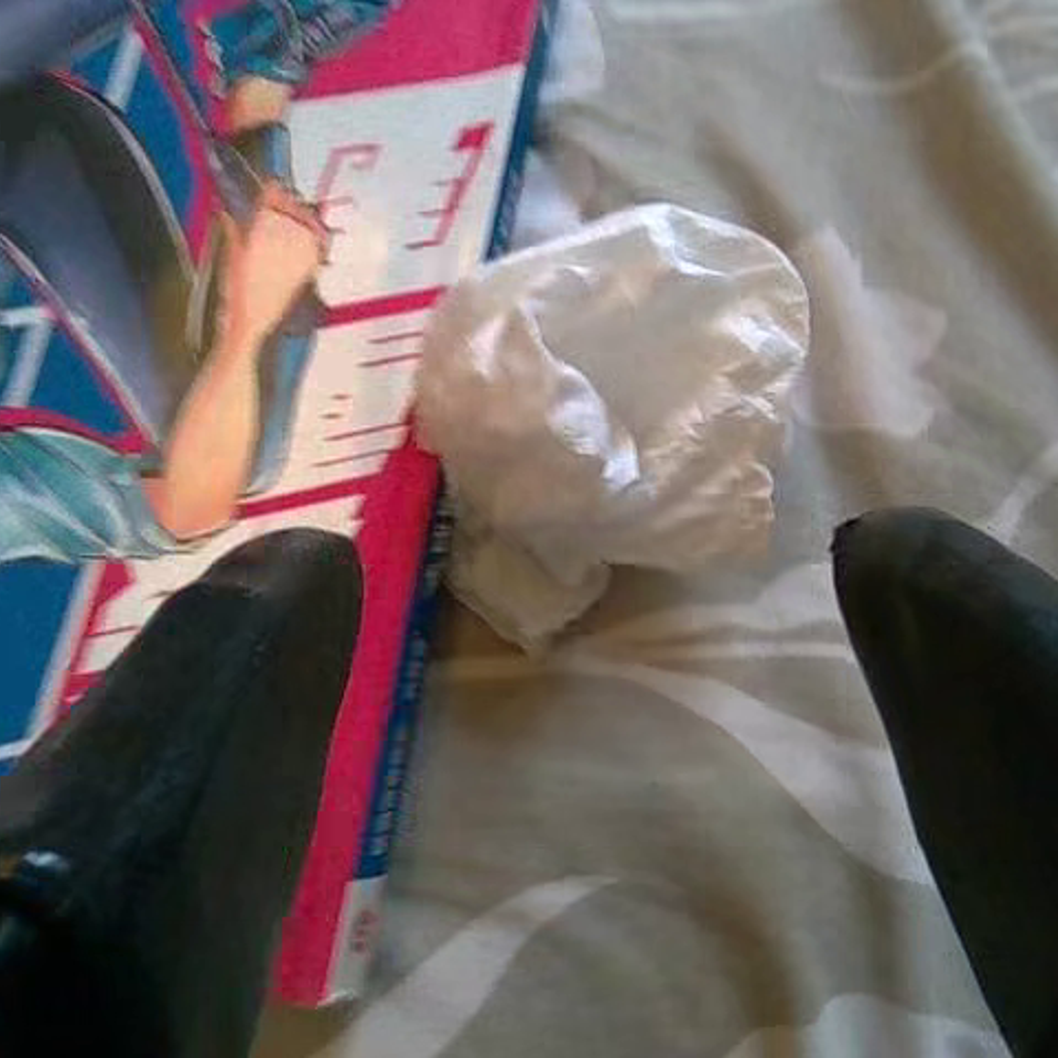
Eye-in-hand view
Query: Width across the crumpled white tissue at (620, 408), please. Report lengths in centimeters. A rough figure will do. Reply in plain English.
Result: Close to 6 cm.
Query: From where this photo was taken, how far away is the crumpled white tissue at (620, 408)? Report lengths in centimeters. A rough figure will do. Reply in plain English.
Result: The crumpled white tissue at (620, 408) sits about 12 cm away.
